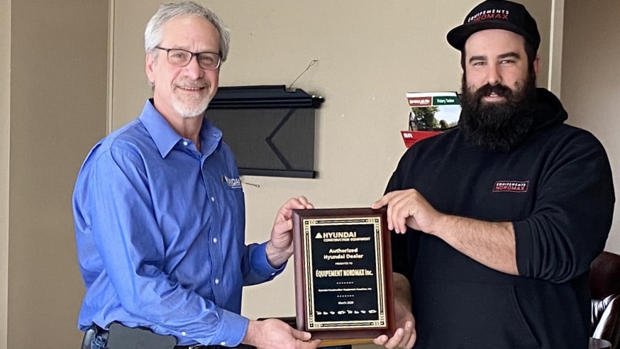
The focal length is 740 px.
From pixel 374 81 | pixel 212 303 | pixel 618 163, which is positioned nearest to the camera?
pixel 212 303

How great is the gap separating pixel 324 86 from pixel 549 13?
107 cm

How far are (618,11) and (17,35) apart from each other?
4.21 meters

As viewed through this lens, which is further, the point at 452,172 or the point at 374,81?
the point at 374,81

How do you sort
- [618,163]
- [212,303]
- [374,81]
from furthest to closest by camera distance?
[618,163] > [374,81] > [212,303]

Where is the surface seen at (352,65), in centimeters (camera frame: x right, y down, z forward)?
(20, -51, 347)

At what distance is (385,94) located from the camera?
11.1 feet

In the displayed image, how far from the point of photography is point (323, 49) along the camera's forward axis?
3.56 meters

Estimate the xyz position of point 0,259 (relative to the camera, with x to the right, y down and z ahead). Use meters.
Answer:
(-1.54, 0.42, 3.68)

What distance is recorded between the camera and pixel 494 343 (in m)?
1.75

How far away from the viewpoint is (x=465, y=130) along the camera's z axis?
193 cm

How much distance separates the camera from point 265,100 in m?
3.69

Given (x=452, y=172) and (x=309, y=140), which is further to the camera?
(x=309, y=140)

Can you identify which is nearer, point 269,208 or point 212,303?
point 212,303

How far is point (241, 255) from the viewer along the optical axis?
2014mm

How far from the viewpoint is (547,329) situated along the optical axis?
5.65ft

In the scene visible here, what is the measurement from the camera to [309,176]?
11.8 feet

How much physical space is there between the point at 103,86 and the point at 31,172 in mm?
703

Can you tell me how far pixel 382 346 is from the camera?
297 centimetres

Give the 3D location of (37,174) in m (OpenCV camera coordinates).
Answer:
(-1.42, 0.00, 3.83)

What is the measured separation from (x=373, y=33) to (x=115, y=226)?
2051mm

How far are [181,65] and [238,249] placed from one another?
0.50 metres

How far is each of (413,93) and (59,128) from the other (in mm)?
1945
